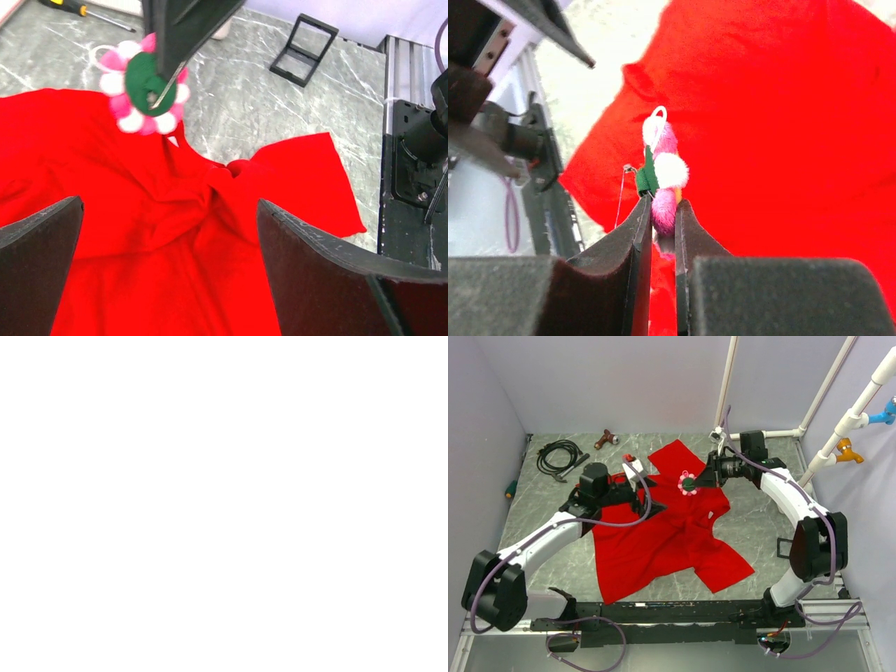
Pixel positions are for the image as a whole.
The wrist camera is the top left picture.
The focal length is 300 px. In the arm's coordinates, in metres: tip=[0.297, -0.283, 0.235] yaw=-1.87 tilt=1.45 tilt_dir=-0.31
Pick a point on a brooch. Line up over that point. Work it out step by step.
Brooch: pixel (145, 87)
Where the gripper would land: (161, 290)
Offset right in the picture: about -0.017 m
Offset up in the picture: about 0.085 m
Picture right, in the arm's axes = (cos(yaw), sin(yaw)) = (cos(-1.87), sin(-1.87)) = (-0.295, -0.956)
Picture up, in the arm's axes = (-sin(yaw), cos(yaw)) = (0.956, -0.295)
Move = offset right * picture right + offset up * picture up = -0.017 * (-0.295, -0.956) + 0.085 * (0.956, -0.295) = (0.086, -0.009) m
Goal = tip + move = (0.297, -0.283) + (0.086, -0.009) = (0.383, -0.292) m
Length of the move = sqrt(0.086^2 + (-0.009)^2) = 0.086 m
Lined up already (within 0.02 m)? 0.086 >= 0.02, so no
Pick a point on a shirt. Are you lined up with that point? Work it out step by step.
Shirt: pixel (168, 207)
Where the gripper would land: (161, 290)
Offset right in the picture: about 0.005 m
Offset up in the picture: about 0.094 m
Picture right, in the arm's axes = (cos(yaw), sin(yaw)) = (cos(-1.87), sin(-1.87)) = (-0.295, -0.956)
Picture up, in the arm's axes = (-sin(yaw), cos(yaw)) = (0.956, -0.295)
Move = offset right * picture right + offset up * picture up = 0.005 * (-0.295, -0.956) + 0.094 * (0.956, -0.295) = (0.088, -0.033) m
Goal = tip + move = (0.297, -0.283) + (0.088, -0.033) = (0.385, -0.316) m
Length of the move = sqrt(0.088^2 + (-0.033)^2) = 0.094 m
Lined up (within 0.02 m)? 0.094 >= 0.02, so no
